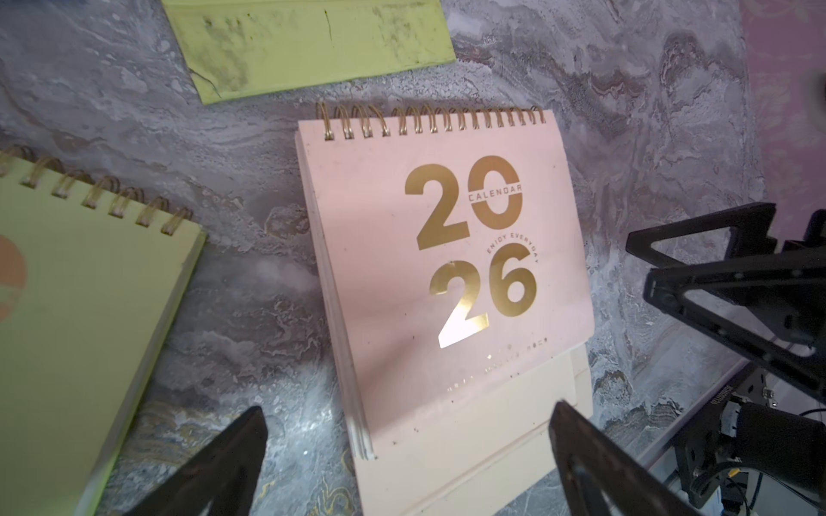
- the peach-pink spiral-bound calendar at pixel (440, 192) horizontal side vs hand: right
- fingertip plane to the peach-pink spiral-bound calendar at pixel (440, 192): 0.07 metres
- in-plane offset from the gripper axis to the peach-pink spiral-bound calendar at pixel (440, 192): right: 0.01 metres, up: 0.05 metres
